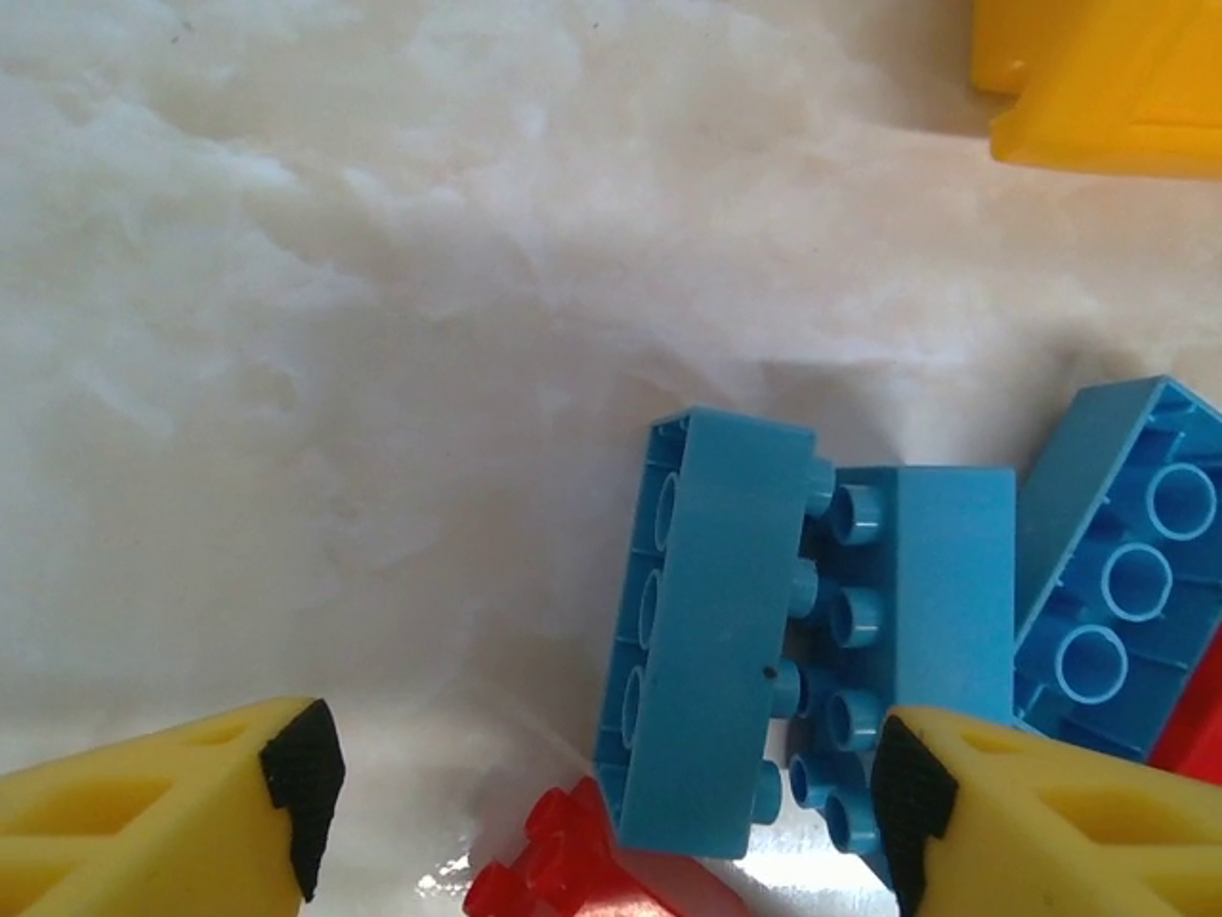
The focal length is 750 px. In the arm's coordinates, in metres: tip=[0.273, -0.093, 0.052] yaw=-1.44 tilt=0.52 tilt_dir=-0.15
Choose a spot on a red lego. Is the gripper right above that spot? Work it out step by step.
Red lego: pixel (569, 870)
Going straight down, the gripper lands at: (567, 664)
Gap right in the picture ≈ -0.002 m
Gap up in the picture ≈ -0.024 m
Picture right, in the arm's axes = (cos(yaw), sin(yaw)) = (cos(-1.44), sin(-1.44)) = (0.130, -0.991)
Picture up, in the arm's axes = (-sin(yaw), cos(yaw)) = (0.991, 0.130)
Move = gap right · picture right + gap up · picture up = -0.002 · (0.130, -0.991) + (-0.024) · (0.991, 0.130) = (-0.024, -0.001) m
Goal = tip + move = (0.273, -0.093) + (-0.024, -0.001) = (0.249, -0.094) m
Distance to move = √((-0.024)² + (-0.001)²) = 0.024 m
Lined up (within 0.02 m)? 0.024 ≥ 0.02, so no
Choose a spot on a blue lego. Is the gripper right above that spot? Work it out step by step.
Blue lego: pixel (1117, 610)
Going straight down, the gripper lands at: (567, 664)
Gap right in the picture ≈ 0.089 m
Gap up in the picture ≈ 0.011 m
Picture right, in the arm's axes = (cos(yaw), sin(yaw)) = (cos(-1.44), sin(-1.44)) = (0.130, -0.991)
Picture up, in the arm's axes = (-sin(yaw), cos(yaw)) = (0.991, 0.130)
Move = gap right · picture right + gap up · picture up = 0.089 · (0.130, -0.991) + 0.011 · (0.991, 0.130) = (0.022, -0.087) m
Goal = tip + move = (0.273, -0.093) + (0.022, -0.087) = (0.295, -0.180) m
Distance to move = √(0.022² + (-0.087)²) = 0.090 m
Lined up (within 0.02 m)? 0.090 ≥ 0.02, so no
